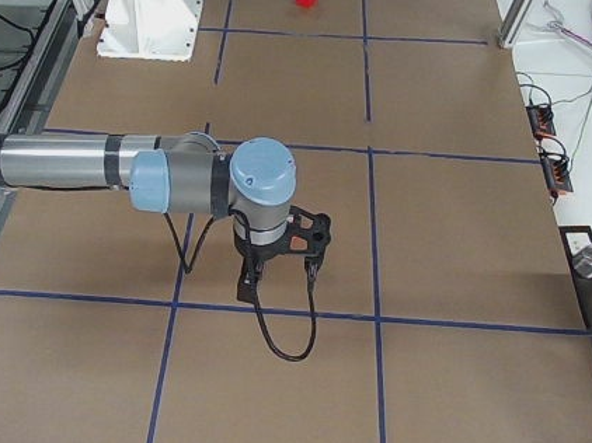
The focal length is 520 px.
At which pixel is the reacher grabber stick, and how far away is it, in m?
(557, 24), 1.645 m
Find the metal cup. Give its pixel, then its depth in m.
(589, 261), 1.086 m
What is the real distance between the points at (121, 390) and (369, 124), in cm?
80.3
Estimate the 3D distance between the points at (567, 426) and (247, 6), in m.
1.275
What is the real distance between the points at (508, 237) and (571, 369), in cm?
27.3
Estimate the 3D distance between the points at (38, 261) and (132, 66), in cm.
57.6
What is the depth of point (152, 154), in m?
0.615
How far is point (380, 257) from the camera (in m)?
1.083
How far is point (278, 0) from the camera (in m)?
1.565
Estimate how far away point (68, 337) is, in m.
0.988
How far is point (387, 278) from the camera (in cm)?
105.7
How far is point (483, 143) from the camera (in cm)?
125.9
